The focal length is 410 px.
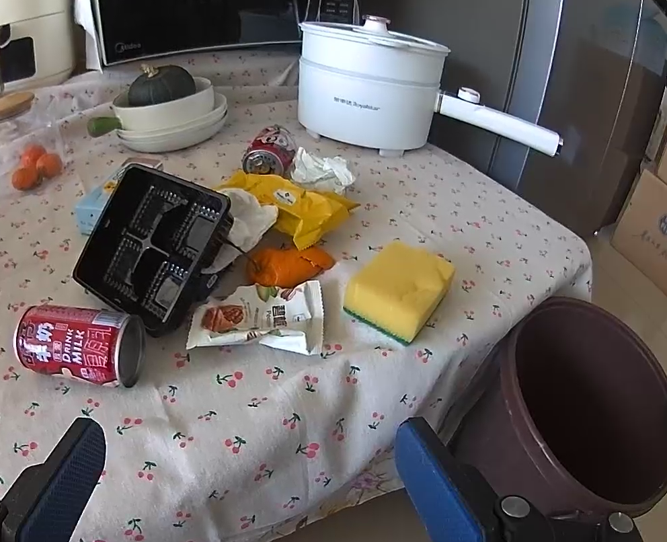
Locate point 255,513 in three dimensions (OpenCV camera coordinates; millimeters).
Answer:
(-47, 164, 241)

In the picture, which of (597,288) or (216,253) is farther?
(597,288)

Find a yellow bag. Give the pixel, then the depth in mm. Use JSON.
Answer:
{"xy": [299, 200], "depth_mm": 386}

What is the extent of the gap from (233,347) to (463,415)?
27.3 centimetres

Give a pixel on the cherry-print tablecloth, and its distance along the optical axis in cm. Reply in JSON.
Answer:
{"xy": [237, 415], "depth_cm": 24.5}

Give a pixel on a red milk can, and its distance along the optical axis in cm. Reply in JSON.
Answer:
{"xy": [81, 344], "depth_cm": 22.3}

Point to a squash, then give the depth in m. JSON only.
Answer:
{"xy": [162, 87], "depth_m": 0.498}

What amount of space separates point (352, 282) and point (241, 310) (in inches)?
3.49

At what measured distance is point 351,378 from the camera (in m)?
0.28

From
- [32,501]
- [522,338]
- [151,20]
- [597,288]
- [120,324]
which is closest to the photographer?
[32,501]

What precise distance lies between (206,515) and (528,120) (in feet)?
2.37

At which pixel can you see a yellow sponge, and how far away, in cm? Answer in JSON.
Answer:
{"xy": [399, 280], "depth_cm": 31.8}

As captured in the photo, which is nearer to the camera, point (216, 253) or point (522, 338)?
point (216, 253)

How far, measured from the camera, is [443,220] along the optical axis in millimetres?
464

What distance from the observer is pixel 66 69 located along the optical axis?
1.779 feet

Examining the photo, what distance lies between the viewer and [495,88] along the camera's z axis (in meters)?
0.66

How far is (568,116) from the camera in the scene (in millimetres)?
664

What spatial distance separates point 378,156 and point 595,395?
0.45 meters

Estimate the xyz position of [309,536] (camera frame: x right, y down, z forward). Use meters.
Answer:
(-0.017, 0.342, 0.456)

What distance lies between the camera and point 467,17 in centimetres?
64.4

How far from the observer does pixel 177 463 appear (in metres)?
0.21

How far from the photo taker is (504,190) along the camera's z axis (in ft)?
1.89

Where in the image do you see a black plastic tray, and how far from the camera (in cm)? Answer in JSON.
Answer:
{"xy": [153, 251], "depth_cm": 30.5}
